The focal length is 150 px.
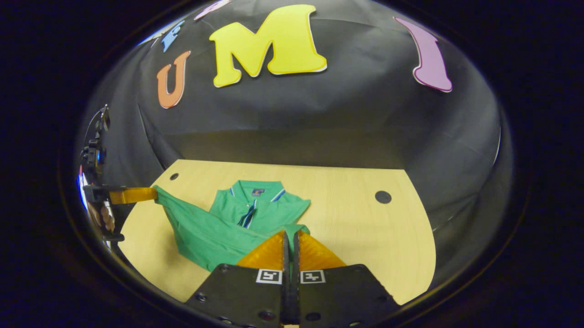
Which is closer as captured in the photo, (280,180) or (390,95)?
(390,95)

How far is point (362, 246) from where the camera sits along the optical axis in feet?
0.845

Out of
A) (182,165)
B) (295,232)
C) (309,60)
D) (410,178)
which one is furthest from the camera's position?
(182,165)

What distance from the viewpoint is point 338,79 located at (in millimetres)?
269

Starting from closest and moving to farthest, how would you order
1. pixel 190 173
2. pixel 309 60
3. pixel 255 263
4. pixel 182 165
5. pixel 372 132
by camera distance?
pixel 255 263
pixel 309 60
pixel 372 132
pixel 190 173
pixel 182 165

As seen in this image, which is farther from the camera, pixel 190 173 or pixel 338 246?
pixel 190 173

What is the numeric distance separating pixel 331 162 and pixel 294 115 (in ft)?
0.736

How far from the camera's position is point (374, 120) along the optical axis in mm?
323

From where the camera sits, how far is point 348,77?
0.851ft

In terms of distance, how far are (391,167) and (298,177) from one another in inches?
13.68

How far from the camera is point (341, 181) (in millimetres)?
442

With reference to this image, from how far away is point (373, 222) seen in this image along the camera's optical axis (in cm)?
30.4

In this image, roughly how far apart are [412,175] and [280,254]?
569mm

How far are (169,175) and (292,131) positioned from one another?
25.39 inches

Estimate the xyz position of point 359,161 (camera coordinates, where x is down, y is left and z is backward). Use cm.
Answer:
(-2.7, -22.3, -45.2)

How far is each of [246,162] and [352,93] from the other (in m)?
0.461

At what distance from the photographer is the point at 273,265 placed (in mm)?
76

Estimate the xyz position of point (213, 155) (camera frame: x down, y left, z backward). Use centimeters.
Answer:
(-6.4, 34.3, -55.9)

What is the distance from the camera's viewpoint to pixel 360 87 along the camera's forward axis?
0.268 meters

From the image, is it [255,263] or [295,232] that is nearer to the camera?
[255,263]

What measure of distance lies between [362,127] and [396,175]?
0.260 m

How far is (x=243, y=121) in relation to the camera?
0.407m

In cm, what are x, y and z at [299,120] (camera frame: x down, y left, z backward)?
(-14.4, -1.8, -37.4)
